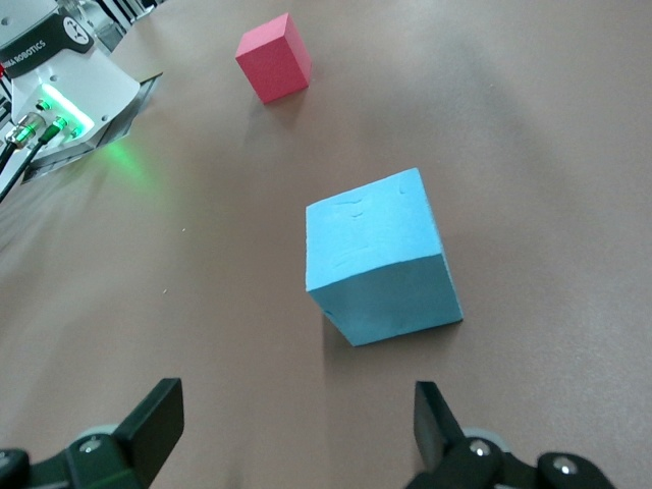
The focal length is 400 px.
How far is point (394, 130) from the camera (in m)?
0.33
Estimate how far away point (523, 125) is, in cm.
27.2
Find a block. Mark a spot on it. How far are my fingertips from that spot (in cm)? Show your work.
Where the fingertips would meet: pixel (302, 389), depth ≈ 16.4 cm
Block: pixel (379, 280), depth ≈ 17.7 cm
Forward = object depth − fingertip depth = 17.7 − 16.4 = 1.3 cm
Right of the fingertips ≈ 3.4 cm
Down from the fingertips ≈ -4.4 cm
Distance = √(forward² + right² + down²) = √(1.3² + 3.4² + (-4.4)²) = 5.7 cm
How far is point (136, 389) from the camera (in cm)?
26.6
